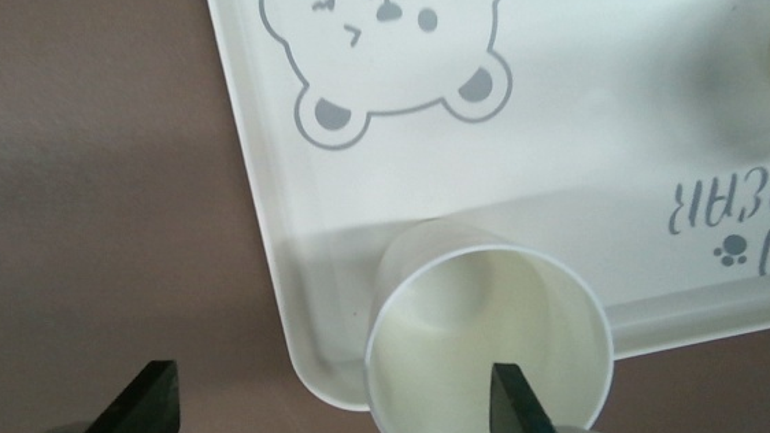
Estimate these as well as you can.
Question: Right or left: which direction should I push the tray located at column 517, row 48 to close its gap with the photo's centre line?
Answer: Left

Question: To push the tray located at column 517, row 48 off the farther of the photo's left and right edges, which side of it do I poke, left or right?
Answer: Right

